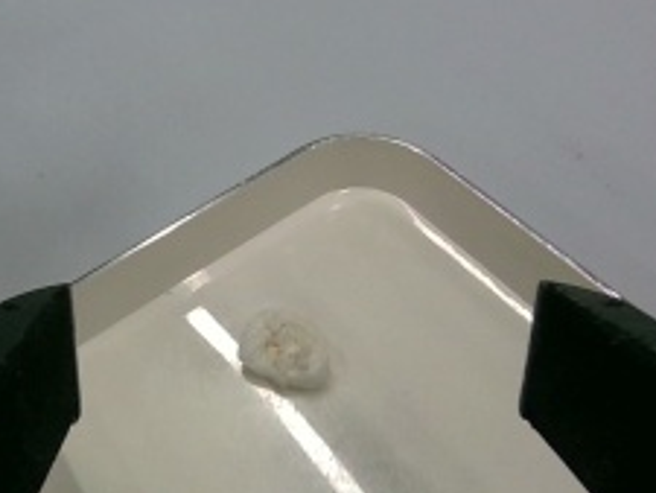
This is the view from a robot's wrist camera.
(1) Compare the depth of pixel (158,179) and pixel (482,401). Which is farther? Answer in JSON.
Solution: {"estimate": "pixel (158,179)"}
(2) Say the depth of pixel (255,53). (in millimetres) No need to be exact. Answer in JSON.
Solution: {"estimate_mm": 267}
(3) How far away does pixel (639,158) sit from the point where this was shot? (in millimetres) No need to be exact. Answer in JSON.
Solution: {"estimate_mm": 225}
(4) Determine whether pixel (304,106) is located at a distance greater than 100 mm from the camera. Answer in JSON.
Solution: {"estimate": true}
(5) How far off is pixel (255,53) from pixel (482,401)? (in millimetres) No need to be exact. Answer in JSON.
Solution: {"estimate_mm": 170}
